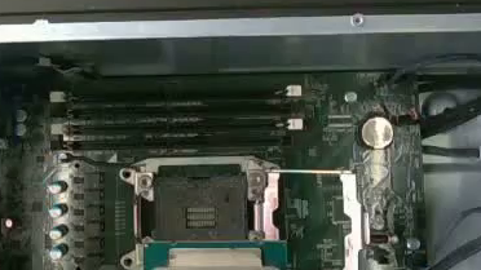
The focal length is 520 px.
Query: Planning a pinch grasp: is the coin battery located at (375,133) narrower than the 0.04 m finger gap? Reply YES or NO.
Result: YES.
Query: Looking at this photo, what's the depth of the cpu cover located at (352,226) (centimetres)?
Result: The camera is 31.5 cm from the cpu cover located at (352,226).
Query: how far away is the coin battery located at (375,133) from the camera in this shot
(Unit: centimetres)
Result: The camera is 32.5 cm from the coin battery located at (375,133).
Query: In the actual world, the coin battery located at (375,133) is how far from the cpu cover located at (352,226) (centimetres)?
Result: Somewhere around 6.0 cm.
